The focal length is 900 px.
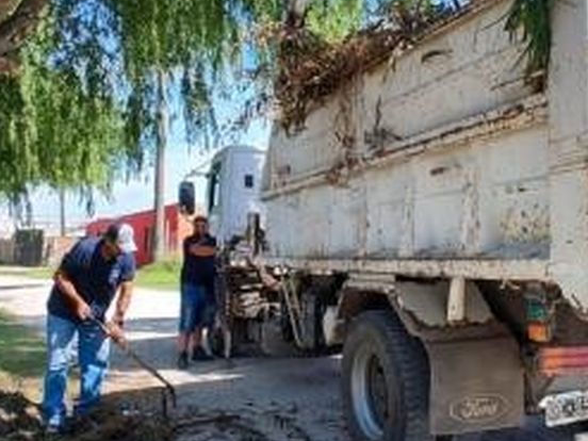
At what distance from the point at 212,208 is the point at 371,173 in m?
6.30

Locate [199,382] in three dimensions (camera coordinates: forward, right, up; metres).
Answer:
(8.87, -0.90, -1.56)

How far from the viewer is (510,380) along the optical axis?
4700 mm

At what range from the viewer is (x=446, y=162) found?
470 centimetres

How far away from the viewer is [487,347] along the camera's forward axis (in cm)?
472

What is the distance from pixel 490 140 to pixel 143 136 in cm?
585

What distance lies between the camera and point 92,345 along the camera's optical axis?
23.2 feet

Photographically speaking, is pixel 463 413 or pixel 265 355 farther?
pixel 265 355

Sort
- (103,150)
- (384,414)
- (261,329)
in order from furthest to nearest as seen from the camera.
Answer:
(103,150) → (261,329) → (384,414)

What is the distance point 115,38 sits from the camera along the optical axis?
361 inches

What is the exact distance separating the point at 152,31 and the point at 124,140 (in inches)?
62.3

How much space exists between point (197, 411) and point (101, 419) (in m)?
0.82

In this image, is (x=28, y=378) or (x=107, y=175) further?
(x=107, y=175)

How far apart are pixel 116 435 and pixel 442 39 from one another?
3618 millimetres

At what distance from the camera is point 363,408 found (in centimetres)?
571

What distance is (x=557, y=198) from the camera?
369 centimetres

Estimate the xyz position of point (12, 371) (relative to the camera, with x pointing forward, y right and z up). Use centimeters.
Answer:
(955, -287, -153)

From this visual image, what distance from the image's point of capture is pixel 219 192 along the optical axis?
37.6 ft

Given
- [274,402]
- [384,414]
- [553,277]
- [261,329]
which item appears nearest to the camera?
[553,277]

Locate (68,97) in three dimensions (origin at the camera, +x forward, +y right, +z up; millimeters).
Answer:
(9794, -2401, 1331)

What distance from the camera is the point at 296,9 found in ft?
24.3

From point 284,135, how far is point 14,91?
174 inches

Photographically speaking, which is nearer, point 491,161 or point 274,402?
point 491,161
